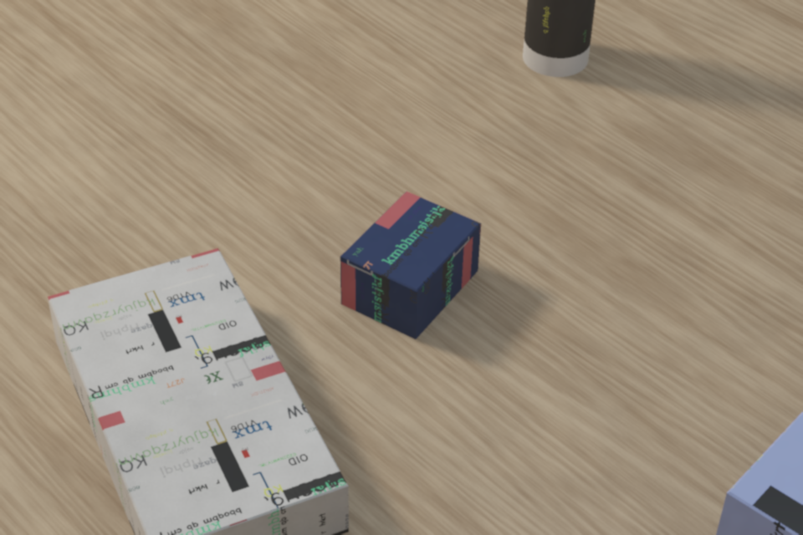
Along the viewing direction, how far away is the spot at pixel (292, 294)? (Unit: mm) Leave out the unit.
858

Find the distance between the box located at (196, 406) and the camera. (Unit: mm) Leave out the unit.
747

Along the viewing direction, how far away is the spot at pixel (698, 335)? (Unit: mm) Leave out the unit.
840

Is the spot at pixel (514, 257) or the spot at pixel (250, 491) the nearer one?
spot at pixel (250, 491)

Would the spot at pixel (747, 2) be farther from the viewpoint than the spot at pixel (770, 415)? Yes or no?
Yes.

